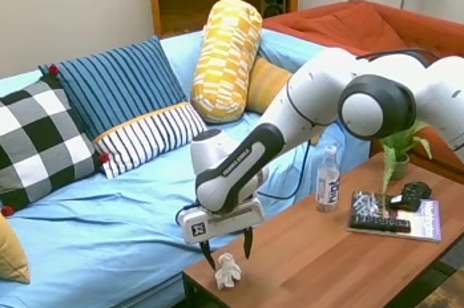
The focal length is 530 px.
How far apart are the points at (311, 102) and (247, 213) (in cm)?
42.1
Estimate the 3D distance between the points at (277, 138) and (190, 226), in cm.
37.4
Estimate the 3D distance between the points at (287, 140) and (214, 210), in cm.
22.3
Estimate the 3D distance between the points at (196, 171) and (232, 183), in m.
0.170
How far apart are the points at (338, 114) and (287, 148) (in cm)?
11.1
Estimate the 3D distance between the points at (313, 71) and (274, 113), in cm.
10.7
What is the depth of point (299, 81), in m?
0.922
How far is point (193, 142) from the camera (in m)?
1.137
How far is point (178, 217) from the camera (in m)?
1.212
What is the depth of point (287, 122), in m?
0.948
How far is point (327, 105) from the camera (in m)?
0.908
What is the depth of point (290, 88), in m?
0.944
